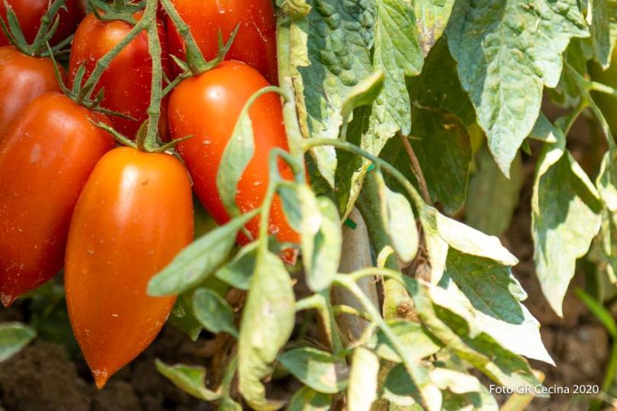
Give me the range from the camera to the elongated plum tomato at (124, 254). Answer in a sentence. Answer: It's 52.0 centimeters away.
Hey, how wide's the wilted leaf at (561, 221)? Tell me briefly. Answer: 2.8 centimeters, roughly.
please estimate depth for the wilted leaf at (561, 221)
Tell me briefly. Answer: 62.7 centimeters, roughly.
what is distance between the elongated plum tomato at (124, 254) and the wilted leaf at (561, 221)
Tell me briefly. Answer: 20.6 centimeters
